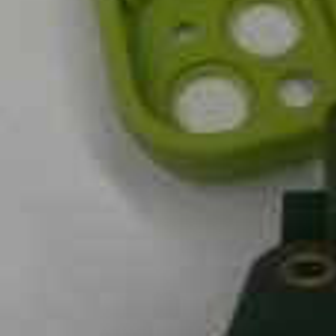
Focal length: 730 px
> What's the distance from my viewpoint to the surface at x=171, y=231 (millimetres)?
Depth: 119 mm.
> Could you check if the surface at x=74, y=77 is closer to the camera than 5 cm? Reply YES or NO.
NO
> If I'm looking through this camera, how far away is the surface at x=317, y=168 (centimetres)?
Around 11.2 cm.
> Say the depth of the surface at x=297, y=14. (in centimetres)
Its depth is about 13.2 cm.
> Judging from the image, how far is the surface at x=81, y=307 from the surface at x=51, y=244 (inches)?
I get 0.4 in.
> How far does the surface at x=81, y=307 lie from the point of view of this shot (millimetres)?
116 mm, roughly.
